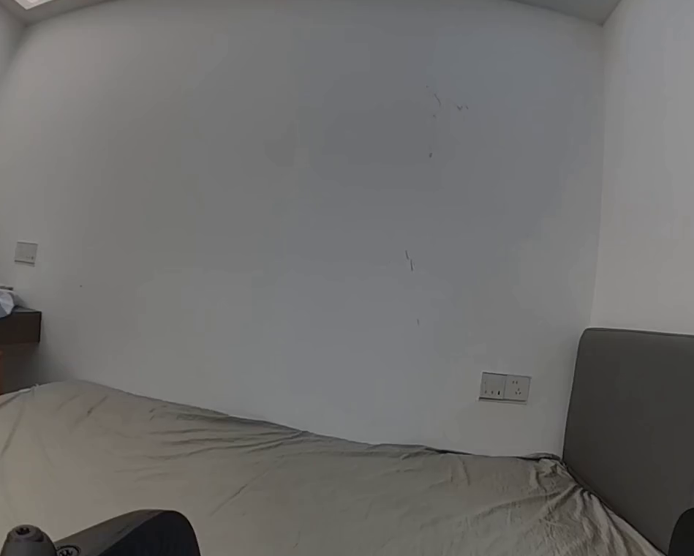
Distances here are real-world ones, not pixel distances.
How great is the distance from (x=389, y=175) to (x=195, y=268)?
0.791 m

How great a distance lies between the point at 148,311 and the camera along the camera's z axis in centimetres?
154.4

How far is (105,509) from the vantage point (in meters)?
0.693

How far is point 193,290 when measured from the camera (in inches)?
59.89

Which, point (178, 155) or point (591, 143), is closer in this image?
point (591, 143)

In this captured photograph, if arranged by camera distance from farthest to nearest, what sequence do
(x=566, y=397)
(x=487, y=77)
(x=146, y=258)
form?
(x=146, y=258), (x=487, y=77), (x=566, y=397)

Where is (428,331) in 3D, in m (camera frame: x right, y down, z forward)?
(0.277, 0.181, 1.387)

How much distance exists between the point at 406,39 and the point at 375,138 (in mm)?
463

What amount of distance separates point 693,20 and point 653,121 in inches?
14.03

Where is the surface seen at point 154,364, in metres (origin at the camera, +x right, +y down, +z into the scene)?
(-0.767, 0.319, 1.522)

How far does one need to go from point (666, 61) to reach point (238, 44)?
5.319ft

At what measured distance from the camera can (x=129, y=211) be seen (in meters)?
1.596

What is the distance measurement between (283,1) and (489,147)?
1.130 metres

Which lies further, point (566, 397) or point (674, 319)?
point (566, 397)

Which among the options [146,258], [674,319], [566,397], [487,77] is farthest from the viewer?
[146,258]

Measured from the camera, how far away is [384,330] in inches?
55.45

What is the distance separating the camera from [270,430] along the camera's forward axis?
137.5 centimetres

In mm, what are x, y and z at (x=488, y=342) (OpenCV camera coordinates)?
(483, 222, 1352)

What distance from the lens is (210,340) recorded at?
4.904 feet

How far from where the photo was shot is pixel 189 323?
1512mm

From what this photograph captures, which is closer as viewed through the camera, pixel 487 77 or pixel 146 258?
pixel 487 77

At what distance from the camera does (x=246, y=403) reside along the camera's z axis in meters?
1.455

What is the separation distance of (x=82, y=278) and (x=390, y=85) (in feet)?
4.890
